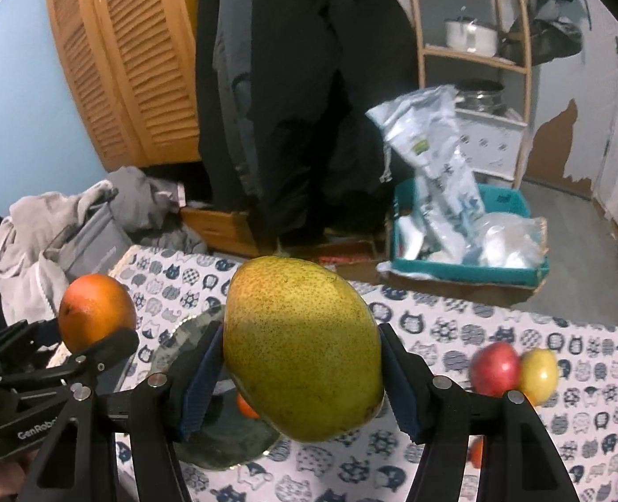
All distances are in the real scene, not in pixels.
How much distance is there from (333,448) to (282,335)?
261 mm

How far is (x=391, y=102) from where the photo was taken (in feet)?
1.36

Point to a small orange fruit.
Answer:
(247,408)

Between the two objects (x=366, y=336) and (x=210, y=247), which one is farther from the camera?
(x=210, y=247)

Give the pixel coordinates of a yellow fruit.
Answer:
(538, 373)

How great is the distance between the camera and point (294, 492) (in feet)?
0.71

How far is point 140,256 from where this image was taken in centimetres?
56.0

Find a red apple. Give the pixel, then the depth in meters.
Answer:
(494, 368), 0.247 meters

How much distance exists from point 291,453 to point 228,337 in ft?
0.85

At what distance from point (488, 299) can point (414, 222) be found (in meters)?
0.24

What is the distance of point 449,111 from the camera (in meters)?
0.47

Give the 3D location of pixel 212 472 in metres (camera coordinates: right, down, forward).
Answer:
(-0.121, 0.284, 0.249)

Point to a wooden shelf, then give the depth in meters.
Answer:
[471, 57], 0.449 meters

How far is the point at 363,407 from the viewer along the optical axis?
0.282 ft

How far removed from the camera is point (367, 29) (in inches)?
16.24

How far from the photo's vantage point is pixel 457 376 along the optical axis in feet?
1.00

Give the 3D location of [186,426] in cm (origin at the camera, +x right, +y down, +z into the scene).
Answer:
(-3.6, 5.1, 6.2)

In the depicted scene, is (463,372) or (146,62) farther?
(146,62)

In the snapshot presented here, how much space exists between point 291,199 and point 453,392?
1.834 feet

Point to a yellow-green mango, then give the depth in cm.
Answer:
[302,348], 8.8 cm

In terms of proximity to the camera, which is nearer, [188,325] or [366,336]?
[366,336]

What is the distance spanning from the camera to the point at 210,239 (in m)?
1.01
